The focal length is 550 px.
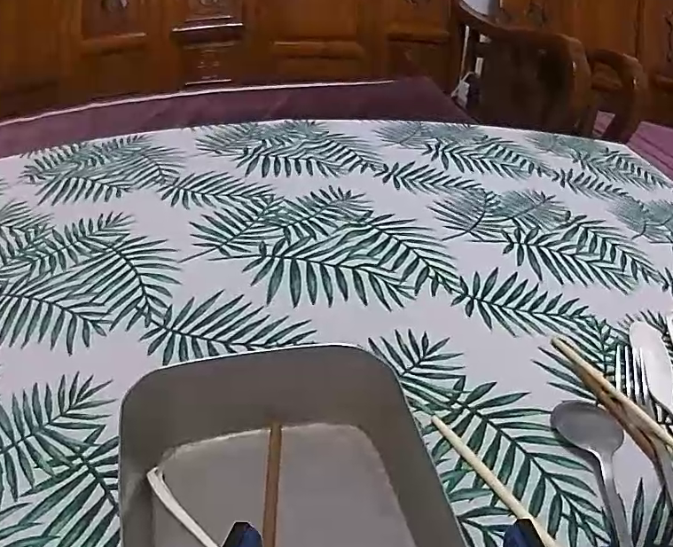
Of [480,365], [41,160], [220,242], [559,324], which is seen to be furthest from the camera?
[41,160]

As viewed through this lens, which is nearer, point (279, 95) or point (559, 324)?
point (559, 324)

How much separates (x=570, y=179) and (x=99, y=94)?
1.05 m

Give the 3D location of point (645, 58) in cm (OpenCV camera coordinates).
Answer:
(87.6, -69.5, 135.0)

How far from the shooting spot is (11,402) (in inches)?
11.10

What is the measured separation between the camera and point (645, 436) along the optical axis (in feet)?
0.93

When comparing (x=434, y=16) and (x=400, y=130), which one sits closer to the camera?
(x=400, y=130)

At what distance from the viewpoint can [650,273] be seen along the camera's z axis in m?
0.45

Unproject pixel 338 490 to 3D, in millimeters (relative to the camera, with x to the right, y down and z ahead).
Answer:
(0, 103, 246)

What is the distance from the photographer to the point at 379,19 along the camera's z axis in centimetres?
123.4

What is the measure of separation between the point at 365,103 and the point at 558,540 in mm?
1032

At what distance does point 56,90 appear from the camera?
1.14 meters

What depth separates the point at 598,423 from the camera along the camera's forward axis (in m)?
0.29

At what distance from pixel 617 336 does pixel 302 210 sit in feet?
0.92

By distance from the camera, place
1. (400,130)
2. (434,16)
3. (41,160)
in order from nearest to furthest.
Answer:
1. (41,160)
2. (400,130)
3. (434,16)

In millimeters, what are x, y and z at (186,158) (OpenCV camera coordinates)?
(-161, -129, 568)

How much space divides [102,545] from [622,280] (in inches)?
17.21

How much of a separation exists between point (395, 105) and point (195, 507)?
104.1 cm

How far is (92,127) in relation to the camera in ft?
3.29

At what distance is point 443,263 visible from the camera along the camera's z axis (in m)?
0.42

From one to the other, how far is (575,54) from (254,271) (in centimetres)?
68.9

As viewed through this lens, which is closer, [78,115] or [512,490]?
[512,490]

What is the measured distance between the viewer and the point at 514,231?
1.563 ft
